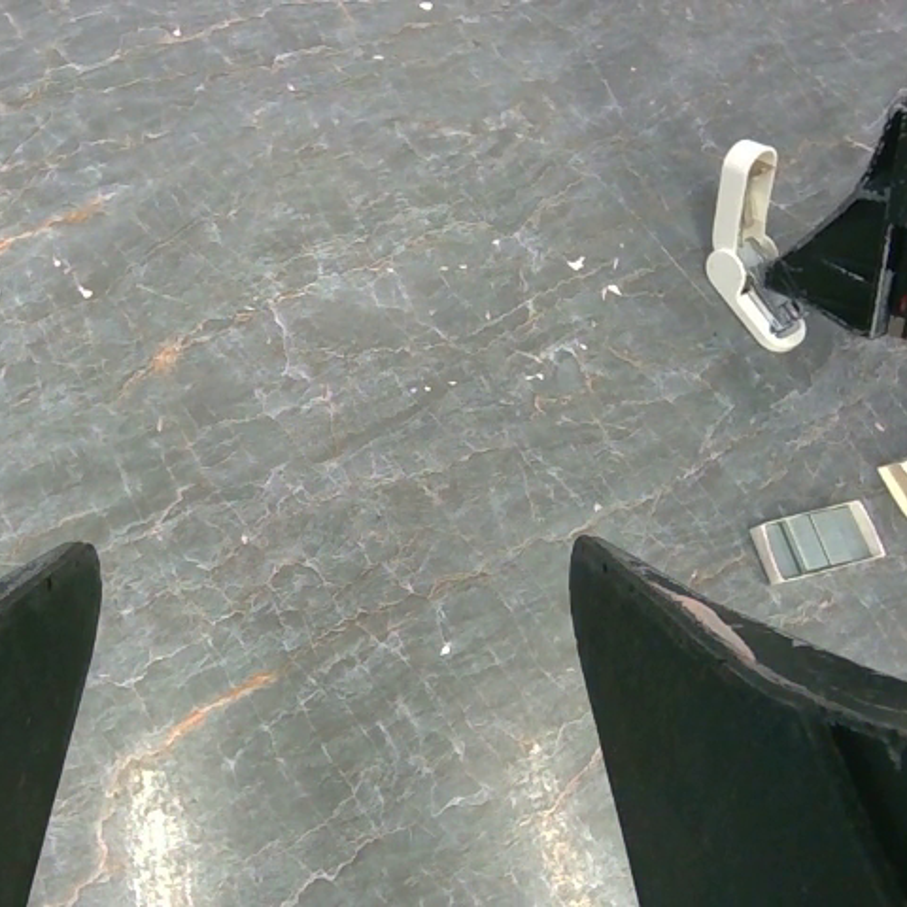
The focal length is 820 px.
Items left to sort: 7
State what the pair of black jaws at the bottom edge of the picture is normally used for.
They are used for gripping and holding objects.

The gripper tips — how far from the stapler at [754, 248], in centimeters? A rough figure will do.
39 cm

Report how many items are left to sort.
There are 7 items left to sort.

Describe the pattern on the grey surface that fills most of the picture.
It has a marble-like pattern with thin pale veins and some rusty orange streaks.

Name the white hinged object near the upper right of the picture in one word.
Stapler

